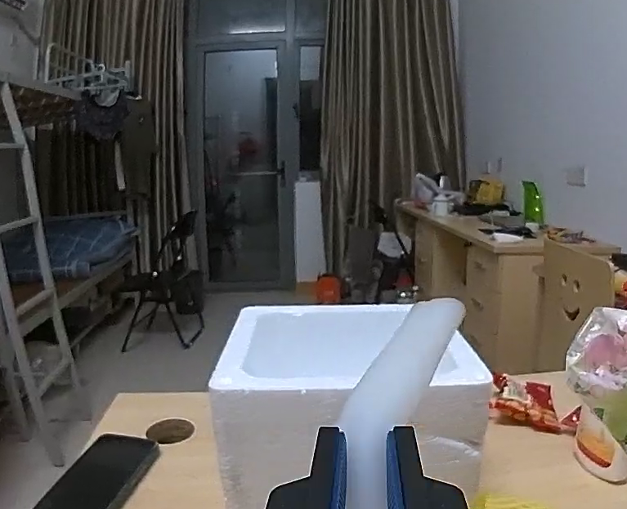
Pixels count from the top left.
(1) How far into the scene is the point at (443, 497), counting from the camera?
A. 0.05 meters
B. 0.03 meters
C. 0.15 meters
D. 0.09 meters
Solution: D. 0.09 meters
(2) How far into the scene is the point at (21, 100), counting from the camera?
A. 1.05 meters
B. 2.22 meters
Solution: B. 2.22 meters
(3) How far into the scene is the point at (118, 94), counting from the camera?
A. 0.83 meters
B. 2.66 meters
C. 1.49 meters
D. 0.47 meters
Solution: B. 2.66 meters
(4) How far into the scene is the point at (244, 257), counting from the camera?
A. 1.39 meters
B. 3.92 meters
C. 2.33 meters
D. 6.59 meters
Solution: B. 3.92 meters
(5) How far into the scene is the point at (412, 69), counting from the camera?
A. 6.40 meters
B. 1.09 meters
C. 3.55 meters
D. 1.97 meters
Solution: C. 3.55 meters
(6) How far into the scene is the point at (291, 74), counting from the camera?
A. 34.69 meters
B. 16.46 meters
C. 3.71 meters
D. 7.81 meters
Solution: C. 3.71 meters
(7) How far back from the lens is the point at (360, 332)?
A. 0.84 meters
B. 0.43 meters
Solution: B. 0.43 meters
